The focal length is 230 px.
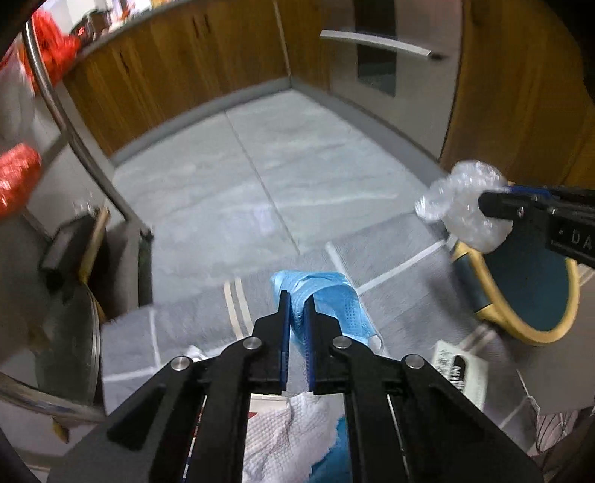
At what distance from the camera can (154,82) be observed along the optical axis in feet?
2.714

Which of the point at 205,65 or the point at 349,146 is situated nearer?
the point at 349,146

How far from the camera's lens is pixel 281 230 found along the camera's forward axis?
0.601 m

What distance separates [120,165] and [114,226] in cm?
86.0

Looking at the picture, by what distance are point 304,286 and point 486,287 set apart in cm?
20.4

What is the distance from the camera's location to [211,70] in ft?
3.047

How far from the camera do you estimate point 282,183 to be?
0.703 m

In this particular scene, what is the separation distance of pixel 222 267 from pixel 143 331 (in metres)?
0.327

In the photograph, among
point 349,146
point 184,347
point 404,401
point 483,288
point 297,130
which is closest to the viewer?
point 404,401

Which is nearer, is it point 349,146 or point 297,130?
point 349,146

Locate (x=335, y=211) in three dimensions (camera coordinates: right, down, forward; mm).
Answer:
(102, -81, 613)

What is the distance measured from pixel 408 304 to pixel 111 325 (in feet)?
1.325

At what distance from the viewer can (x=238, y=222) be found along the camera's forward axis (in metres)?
0.637

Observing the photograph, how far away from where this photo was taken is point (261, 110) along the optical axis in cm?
107.8

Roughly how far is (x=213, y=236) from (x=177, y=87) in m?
0.960

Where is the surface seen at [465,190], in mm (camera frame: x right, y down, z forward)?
(116, -35, 126)

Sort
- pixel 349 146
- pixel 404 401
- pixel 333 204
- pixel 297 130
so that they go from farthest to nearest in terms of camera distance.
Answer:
pixel 297 130 → pixel 349 146 → pixel 333 204 → pixel 404 401

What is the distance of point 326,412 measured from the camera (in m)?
0.174

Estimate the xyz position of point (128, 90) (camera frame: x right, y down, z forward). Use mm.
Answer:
(-893, -806, 773)

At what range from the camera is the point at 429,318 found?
20.8cm

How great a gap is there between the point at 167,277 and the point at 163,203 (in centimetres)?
33.7

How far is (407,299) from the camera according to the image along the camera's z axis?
0.225 m

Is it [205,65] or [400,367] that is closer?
[400,367]
